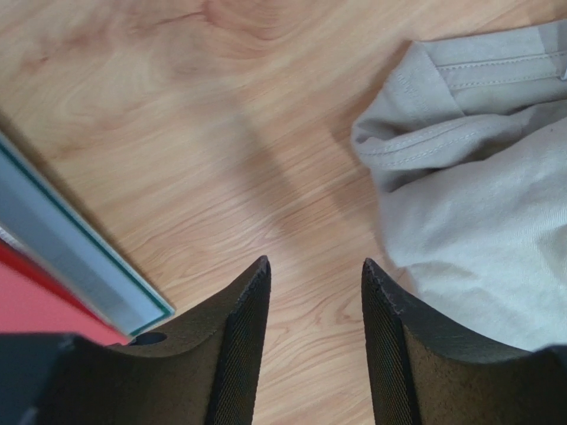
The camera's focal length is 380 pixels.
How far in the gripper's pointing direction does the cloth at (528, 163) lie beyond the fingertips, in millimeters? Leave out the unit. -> 37
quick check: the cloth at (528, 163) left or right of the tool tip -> right
